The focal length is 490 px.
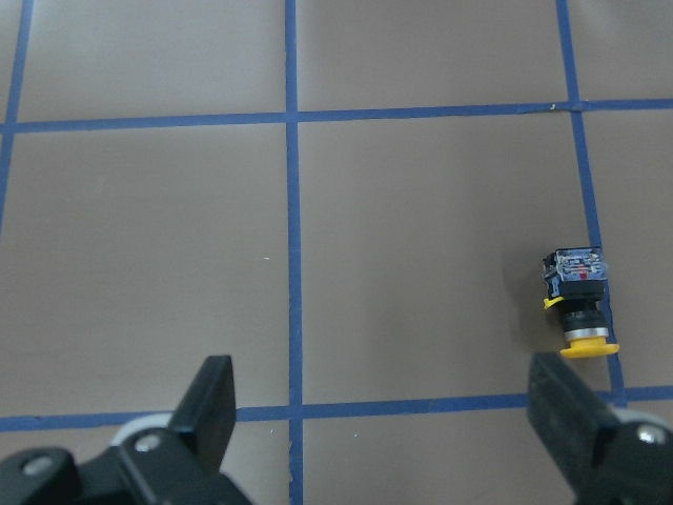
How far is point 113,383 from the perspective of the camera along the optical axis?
1.185 feet

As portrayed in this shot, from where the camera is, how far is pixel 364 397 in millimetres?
361

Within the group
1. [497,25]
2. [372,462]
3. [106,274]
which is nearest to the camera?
[372,462]

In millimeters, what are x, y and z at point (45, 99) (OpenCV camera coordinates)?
(-253, -128, 414)

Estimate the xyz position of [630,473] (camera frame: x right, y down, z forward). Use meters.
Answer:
(0.051, 0.040, 0.087)

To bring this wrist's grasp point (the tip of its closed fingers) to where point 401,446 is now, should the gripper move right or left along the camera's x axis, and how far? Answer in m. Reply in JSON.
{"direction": "right", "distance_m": 0.029}

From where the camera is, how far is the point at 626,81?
0.425 meters

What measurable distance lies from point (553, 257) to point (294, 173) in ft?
0.691

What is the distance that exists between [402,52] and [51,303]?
352 millimetres

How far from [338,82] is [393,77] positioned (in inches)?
1.90

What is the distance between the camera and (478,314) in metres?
0.377

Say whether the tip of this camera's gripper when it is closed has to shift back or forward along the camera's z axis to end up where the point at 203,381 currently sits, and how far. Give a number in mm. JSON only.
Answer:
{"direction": "back", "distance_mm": 29}

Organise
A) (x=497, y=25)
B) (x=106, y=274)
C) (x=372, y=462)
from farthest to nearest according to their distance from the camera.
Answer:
1. (x=497, y=25)
2. (x=106, y=274)
3. (x=372, y=462)

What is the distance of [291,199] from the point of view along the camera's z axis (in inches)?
15.60

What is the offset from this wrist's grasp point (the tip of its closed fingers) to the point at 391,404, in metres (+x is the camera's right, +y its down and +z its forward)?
(0.023, 0.074, 0.201)

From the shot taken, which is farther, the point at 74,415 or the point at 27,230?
the point at 27,230

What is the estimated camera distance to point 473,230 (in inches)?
15.44

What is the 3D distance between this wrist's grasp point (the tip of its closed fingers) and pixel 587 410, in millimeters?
64

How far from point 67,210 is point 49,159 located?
0.049 m

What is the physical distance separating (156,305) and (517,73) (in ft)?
1.168

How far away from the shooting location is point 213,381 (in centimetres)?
13.0

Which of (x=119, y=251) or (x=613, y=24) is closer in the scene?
(x=119, y=251)

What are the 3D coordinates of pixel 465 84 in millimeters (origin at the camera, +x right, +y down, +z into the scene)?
(103, -142, 422)

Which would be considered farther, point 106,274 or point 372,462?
point 106,274

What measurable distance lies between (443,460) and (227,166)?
0.279 meters

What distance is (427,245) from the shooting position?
1.275ft

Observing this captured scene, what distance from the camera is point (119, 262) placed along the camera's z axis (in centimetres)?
38.2
